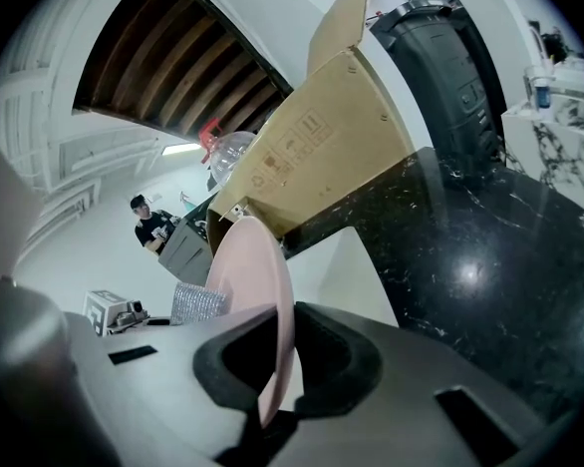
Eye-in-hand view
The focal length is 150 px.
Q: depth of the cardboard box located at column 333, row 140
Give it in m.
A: About 0.294 m from the camera.
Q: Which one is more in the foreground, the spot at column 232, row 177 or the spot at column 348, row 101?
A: The spot at column 348, row 101, it seems.
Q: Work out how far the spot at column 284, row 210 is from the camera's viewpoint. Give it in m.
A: About 0.421 m from the camera.
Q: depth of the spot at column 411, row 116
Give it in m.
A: 0.402 m or so.
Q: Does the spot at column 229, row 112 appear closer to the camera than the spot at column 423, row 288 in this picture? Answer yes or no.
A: No.
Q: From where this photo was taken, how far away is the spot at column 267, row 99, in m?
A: Around 1.557 m.
